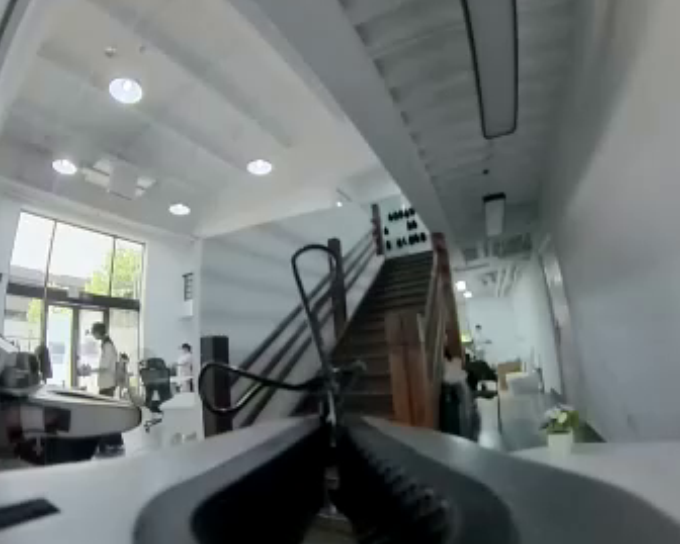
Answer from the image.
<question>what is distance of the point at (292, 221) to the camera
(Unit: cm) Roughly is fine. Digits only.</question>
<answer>346</answer>
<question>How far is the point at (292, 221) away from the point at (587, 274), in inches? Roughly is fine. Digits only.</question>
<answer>117</answer>
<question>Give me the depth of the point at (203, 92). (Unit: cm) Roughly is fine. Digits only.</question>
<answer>460</answer>
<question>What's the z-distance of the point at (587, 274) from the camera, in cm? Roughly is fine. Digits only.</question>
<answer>209</answer>
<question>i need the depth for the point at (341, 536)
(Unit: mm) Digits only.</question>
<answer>1540</answer>
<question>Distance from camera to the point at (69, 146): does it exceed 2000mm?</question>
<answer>Yes</answer>
